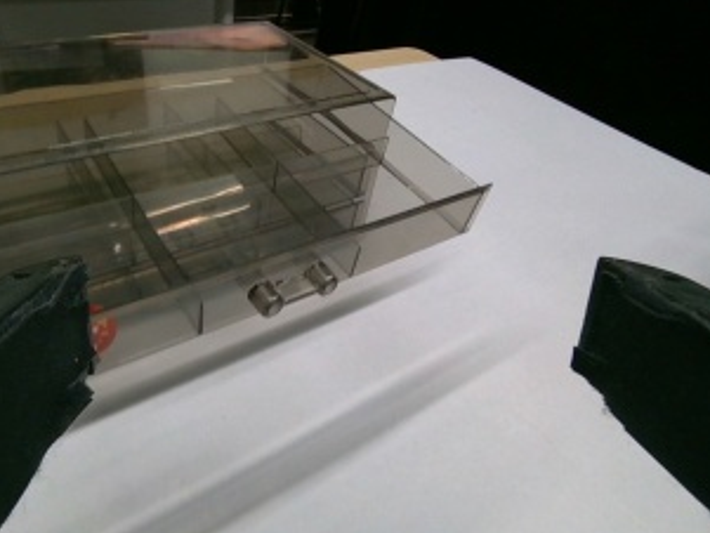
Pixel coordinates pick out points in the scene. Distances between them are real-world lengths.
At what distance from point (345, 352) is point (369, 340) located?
0.057ft

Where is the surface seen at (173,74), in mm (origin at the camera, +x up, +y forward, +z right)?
(113, 291, -107)

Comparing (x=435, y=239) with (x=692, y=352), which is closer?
(x=692, y=352)

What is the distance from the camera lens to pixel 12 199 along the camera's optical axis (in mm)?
192

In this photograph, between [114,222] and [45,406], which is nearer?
[45,406]

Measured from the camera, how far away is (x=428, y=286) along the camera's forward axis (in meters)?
0.332

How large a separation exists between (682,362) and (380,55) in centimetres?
66.4

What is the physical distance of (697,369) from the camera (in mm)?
75

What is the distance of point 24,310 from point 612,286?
0.092 metres

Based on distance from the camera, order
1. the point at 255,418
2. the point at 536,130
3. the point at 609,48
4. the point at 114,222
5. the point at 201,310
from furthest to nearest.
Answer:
1. the point at 609,48
2. the point at 536,130
3. the point at 255,418
4. the point at 114,222
5. the point at 201,310

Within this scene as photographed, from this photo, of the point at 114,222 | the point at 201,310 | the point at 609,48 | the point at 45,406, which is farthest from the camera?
the point at 609,48

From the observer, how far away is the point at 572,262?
15.04 inches

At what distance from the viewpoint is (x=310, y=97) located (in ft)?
0.982

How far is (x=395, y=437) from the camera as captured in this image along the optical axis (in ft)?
0.805

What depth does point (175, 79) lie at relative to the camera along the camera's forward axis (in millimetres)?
290

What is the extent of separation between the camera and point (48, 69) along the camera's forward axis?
0.844 ft

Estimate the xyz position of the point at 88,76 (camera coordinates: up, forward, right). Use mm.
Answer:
(104, 266, -146)

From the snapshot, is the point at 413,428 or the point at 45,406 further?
the point at 413,428

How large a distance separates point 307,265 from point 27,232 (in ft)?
0.359

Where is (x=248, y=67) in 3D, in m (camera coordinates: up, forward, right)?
(0.124, 0.313, -0.066)

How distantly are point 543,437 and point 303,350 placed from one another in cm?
12.8

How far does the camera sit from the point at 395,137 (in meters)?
0.279

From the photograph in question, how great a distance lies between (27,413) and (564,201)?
44.6 cm
